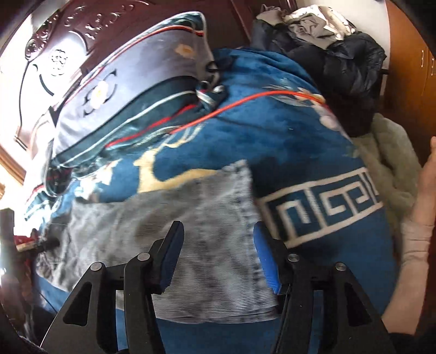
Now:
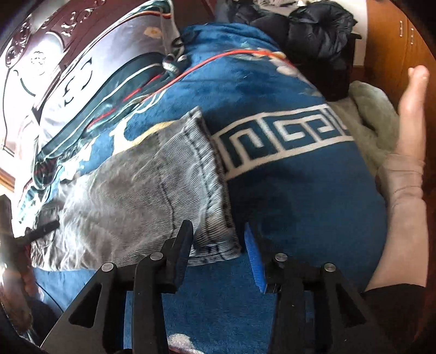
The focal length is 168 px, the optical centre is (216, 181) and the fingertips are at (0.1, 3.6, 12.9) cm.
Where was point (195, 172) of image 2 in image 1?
[241, 239]
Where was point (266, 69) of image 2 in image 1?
[311, 120]
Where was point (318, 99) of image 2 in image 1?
[357, 161]
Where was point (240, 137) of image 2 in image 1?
[288, 209]
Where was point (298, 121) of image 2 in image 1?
[340, 190]
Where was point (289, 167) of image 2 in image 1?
[329, 242]
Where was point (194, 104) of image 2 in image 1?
[237, 154]
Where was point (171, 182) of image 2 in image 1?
[211, 242]
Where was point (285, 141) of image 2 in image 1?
[328, 216]
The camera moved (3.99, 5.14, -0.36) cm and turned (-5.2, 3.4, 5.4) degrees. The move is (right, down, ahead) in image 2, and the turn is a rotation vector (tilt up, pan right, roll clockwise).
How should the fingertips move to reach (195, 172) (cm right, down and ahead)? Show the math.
Match in image 1: (241, 239)
Lens distortion: too large to triangulate
Depth by eye ≈ 15.3 cm
Right of the camera = (x - centre x) · depth / focal length = (195 - 216) · 15.3 / 168 = -1.9 cm
Down from the camera = (y - centre y) · depth / focal length = (172 - 181) · 15.3 / 168 = -0.8 cm
From the fingertips = (right, down, depth) - fingertips = (-1.9, -0.8, 15.3) - (0.1, 3.6, 12.9) = (-2.0, -4.4, 2.4) cm
Between the fingers? no
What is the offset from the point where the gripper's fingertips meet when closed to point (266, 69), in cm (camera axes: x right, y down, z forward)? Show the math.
Match in image 1: (311, 120)
Lens distortion: too large to triangulate
Depth by eye ≈ 20.6 cm
Right of the camera ≈ 7.8 cm
Down from the camera ≈ -17.1 cm
From the fingertips = (right, down, depth) - fingertips = (7.8, -17.1, 20.6) - (0.1, 3.6, 12.9) = (7.7, -20.7, 7.7) cm
Between the fingers? no
